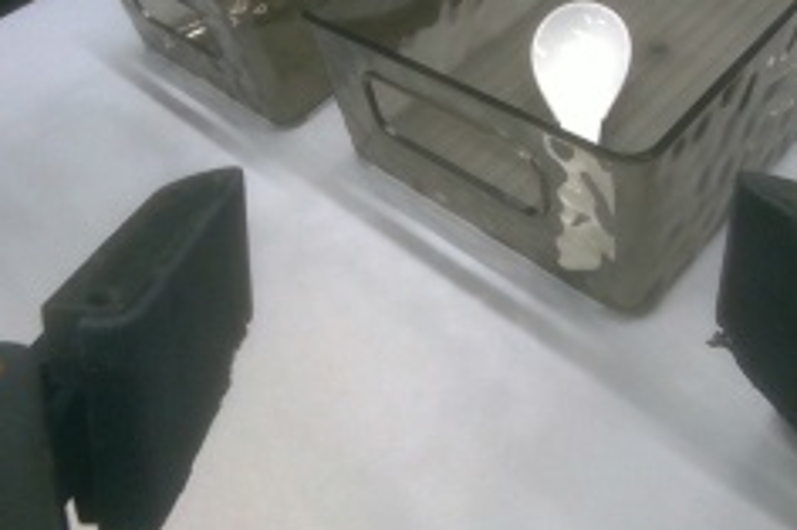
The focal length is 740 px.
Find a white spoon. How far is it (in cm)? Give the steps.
Location: (579, 55)
Endpoints: (533, 45), (619, 83)
Apparent size = sqrt((619 - 533)^2 + (83 - 45)^2) = 94 px
Real size: about 4.2 cm
Distance from the camera = focal length * real size / apparent size = 740 * 4.2 / 94 = 33.1 cm
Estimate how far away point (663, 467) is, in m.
0.209
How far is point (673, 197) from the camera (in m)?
0.213
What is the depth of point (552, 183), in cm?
22.2
